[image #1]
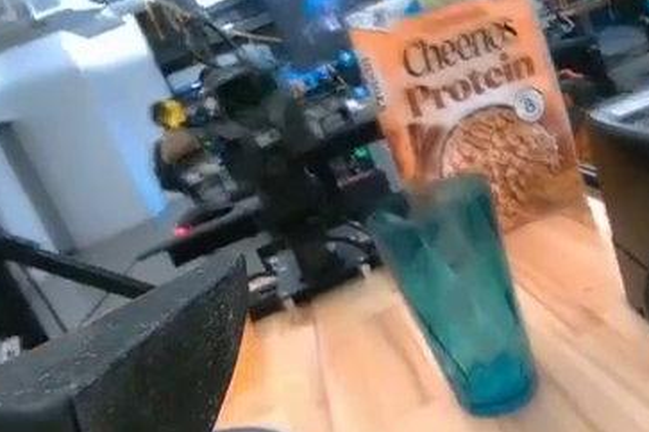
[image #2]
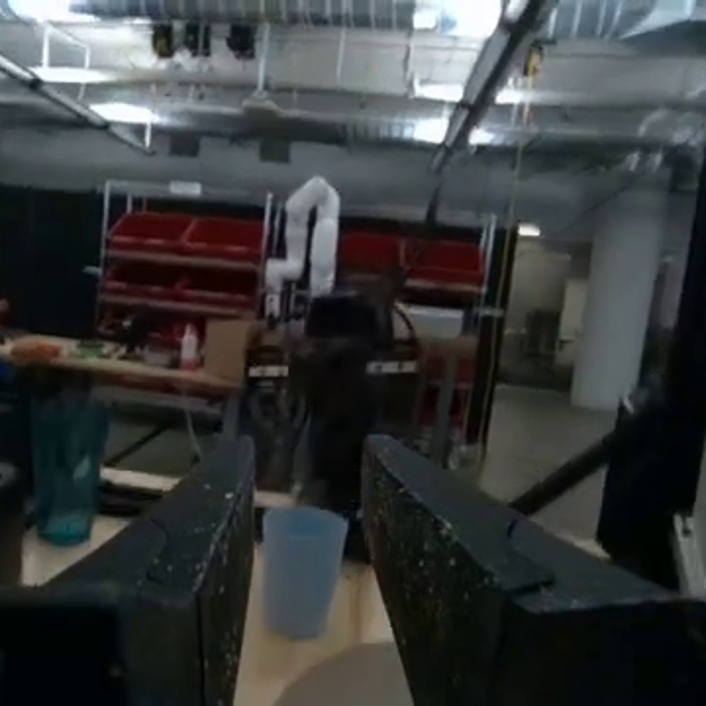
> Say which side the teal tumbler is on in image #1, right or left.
right
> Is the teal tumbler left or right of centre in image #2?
left
